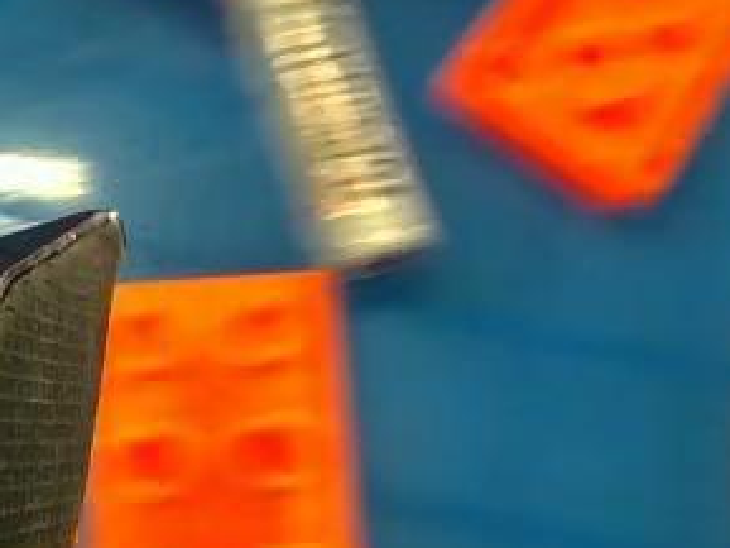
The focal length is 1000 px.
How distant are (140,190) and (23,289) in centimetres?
7.4

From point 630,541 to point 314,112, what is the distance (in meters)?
0.075

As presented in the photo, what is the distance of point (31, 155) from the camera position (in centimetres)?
14.8

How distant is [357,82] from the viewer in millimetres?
150

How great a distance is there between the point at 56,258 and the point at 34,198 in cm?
6.6

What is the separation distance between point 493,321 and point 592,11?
5.4 cm

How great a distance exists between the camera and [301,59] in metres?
0.149

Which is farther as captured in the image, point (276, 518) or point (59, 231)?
point (276, 518)

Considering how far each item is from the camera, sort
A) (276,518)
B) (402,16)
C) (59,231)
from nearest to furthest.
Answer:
(59,231) → (276,518) → (402,16)

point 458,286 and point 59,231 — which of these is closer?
point 59,231

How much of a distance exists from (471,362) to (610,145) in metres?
0.041

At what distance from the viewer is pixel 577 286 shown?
154 mm

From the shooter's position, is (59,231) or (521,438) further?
(521,438)

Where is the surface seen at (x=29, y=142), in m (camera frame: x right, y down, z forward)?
(-0.051, -0.020, 0.149)

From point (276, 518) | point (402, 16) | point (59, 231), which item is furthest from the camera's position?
point (402, 16)

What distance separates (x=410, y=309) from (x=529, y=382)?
2.0 cm

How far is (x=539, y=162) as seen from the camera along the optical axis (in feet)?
0.518

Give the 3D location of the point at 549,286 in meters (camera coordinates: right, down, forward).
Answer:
(0.028, 0.002, 0.153)

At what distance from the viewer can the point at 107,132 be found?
15.1 cm

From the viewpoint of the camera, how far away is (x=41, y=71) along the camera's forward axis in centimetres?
15.2

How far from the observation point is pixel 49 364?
0.082 meters

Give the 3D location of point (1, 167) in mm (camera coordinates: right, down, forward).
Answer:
(-55, -16, 147)

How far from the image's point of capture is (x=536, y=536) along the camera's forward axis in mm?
142
